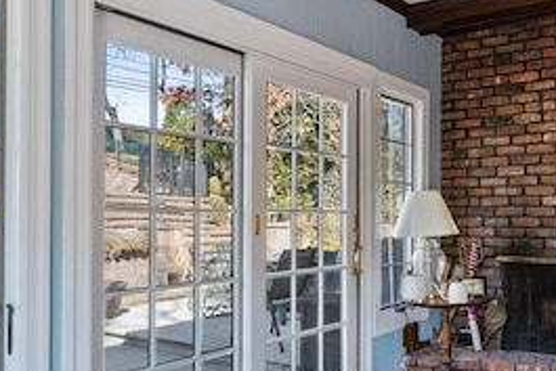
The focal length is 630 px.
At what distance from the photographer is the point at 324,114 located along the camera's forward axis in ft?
11.8

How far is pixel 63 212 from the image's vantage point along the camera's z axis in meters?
2.23

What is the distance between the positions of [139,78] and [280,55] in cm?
85

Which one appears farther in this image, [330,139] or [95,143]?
[330,139]

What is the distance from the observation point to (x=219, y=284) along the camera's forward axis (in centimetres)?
291

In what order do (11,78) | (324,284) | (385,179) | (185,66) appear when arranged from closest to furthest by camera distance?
1. (11,78)
2. (185,66)
3. (324,284)
4. (385,179)

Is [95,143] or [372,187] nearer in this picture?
[95,143]

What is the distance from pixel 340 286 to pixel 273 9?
1594 millimetres

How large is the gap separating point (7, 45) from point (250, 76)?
1.16m

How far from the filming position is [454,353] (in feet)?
13.7

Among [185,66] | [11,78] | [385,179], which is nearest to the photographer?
[11,78]

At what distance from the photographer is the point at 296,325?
131 inches

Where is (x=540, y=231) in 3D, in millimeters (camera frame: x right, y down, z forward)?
(1843, 326, 4199)

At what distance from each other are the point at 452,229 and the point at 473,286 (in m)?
0.44

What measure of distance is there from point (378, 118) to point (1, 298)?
2564 mm

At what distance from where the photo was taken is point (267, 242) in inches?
123

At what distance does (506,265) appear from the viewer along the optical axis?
423 cm

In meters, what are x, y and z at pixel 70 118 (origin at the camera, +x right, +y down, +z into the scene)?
(-0.70, -0.22, 2.27)

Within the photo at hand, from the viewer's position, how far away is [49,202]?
2.19 metres

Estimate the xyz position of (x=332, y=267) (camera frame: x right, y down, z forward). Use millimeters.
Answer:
(330, 484, 3611)

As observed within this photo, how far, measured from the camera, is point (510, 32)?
4400mm

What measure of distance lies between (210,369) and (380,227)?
1.65 meters

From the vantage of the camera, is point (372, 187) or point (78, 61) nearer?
point (78, 61)
